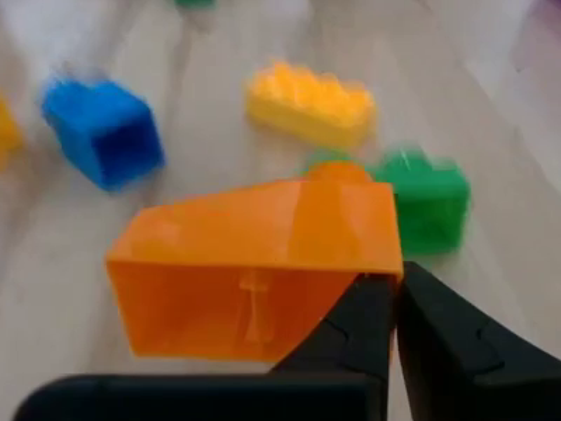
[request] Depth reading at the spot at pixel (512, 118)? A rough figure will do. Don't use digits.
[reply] twenty-five centimetres
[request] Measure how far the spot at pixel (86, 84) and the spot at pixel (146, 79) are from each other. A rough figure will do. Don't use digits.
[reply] seven centimetres
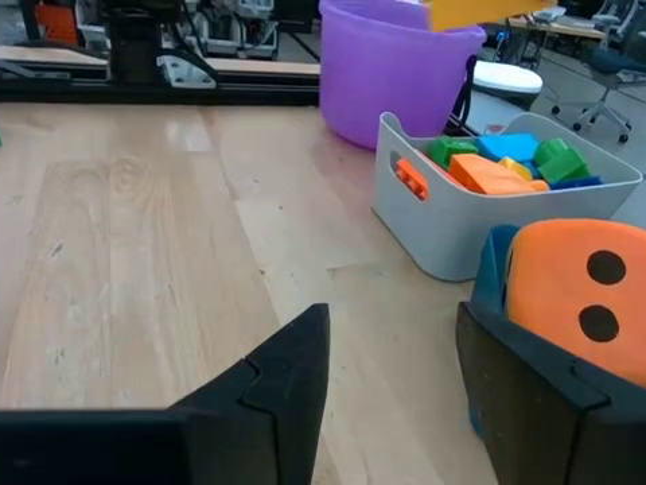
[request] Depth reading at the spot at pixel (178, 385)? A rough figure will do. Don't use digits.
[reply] twenty-three centimetres
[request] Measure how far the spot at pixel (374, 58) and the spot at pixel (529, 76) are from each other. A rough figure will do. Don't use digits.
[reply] one hundred ninety centimetres
